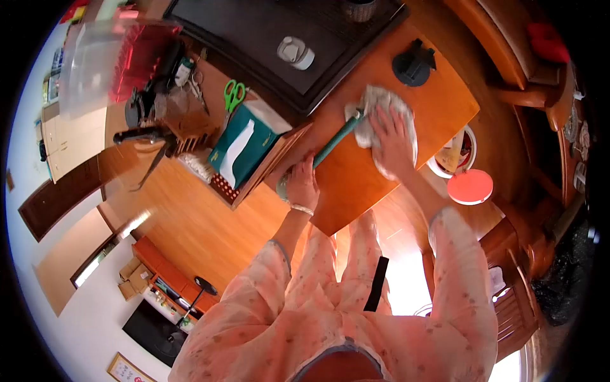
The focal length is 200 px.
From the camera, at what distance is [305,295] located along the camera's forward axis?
0.522 metres

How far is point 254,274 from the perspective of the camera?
1.073 ft

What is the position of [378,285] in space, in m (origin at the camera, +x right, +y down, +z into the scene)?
(0.199, 0.253, 0.459)

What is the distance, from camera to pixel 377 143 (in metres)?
0.420

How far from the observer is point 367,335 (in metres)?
0.196

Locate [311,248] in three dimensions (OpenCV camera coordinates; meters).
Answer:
(0.024, 0.212, 0.718)

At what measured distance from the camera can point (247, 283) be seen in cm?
30.4

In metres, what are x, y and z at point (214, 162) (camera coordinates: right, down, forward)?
(-0.175, -0.057, 0.344)

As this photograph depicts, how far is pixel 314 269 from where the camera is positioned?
0.604 meters

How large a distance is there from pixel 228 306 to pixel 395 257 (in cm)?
131.3

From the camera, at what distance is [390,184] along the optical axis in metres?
0.519

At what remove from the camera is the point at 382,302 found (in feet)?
1.553

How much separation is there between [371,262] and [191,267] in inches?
105.11

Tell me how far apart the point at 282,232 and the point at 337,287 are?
0.873 ft

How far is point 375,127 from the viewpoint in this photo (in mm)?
416
